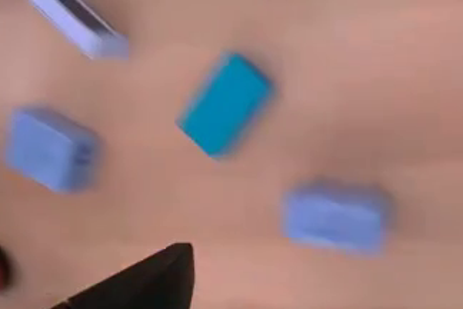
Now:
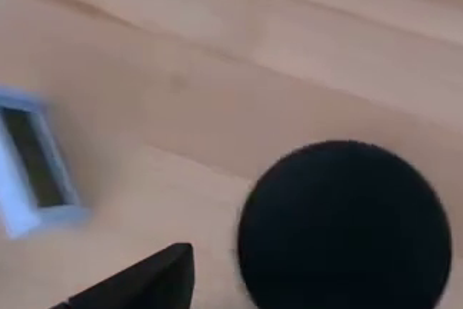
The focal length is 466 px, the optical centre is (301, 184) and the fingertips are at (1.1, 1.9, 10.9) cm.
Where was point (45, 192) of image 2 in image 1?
[96, 28]
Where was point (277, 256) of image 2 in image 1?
out of view
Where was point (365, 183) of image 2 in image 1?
out of view
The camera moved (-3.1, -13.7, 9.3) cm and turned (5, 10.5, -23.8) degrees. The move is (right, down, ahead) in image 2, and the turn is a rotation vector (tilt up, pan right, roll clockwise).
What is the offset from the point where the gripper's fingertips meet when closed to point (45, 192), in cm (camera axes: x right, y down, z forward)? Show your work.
In image 1: (96, 28)
Lens distortion: small
Corrected for the turn = (96, 28) rotated by (-5, -10.5, 23.8) degrees = (76, -31)
Parallax in y = -31 - 192 = -223 px
Pixels from centre = -31 - 184 = -215 px
Depth = (focal length * move down - pixels from centre * move ahead) / parallax = (466 * (-13.7) - (-215) * 9.3) / (-223) = (-6384.2 - (-1999.5)) / (-223) = -4384.7 / (-223) = 19.7 cm
Right of the camera = (x - centre x) * depth / focal length = (45 - 301) * 19.7 / 466 = -10.8 cm
Down from the camera = (y - centre y) * depth / focal length = (192 - 184) * 19.7 / 466 = 0.3 cm
Offset = (right, down, depth) - fingertips = (-10.8, 0.3, 19.7) - (1.1, 1.9, 10.9) = (-11.9, -1.6, 8.8) cm
Between the fingers? no
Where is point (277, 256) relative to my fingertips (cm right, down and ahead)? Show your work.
In image 1: out of view, so can't triangulate
Depth ~ 9.9 cm
Right of the camera = (x - centre x) * depth / focal length = (277 - 301) * 9.9 / 466 = -0.5 cm
Down from the camera = (y - centre y) * depth / focal length = (256 - 184) * 9.9 / 466 = 1.5 cm
Offset = (right, down, depth) - fingertips = (-0.5, 1.5, 9.9) - (1.1, 1.9, 10.9) = (-1.6, -0.4, -1.0) cm
Between the fingers? yes
